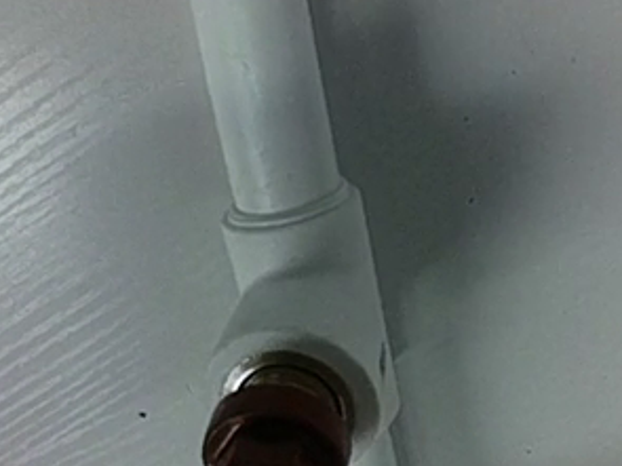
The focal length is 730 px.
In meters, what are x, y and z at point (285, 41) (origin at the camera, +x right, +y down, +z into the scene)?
(-0.006, -0.044, 0.164)

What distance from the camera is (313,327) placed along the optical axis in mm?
145

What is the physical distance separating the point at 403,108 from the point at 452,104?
0.047 ft

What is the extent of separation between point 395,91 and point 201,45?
0.175 feet

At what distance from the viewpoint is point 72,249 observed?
18.1 centimetres

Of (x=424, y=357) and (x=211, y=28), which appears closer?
(x=211, y=28)

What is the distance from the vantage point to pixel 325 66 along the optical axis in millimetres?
183

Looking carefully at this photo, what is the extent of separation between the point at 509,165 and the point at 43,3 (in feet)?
0.438

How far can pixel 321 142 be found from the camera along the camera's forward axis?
0.173m

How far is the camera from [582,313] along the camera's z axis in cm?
22.5

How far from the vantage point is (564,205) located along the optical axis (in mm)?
211

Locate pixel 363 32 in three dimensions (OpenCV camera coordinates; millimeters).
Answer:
(13, -52, 183)

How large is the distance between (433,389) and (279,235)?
0.082 meters

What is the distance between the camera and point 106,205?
0.591 ft

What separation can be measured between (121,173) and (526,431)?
0.156 m

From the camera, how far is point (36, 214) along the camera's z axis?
176 mm

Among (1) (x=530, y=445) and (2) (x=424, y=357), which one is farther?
(1) (x=530, y=445)

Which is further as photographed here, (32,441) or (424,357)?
(424,357)

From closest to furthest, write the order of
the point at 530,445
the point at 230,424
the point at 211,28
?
the point at 230,424 → the point at 211,28 → the point at 530,445

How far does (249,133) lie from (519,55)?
0.266 ft

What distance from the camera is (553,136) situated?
0.204 metres

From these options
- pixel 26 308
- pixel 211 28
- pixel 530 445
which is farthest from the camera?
pixel 530 445

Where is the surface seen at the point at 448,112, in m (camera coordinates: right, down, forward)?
(0.037, -0.033, 0.194)
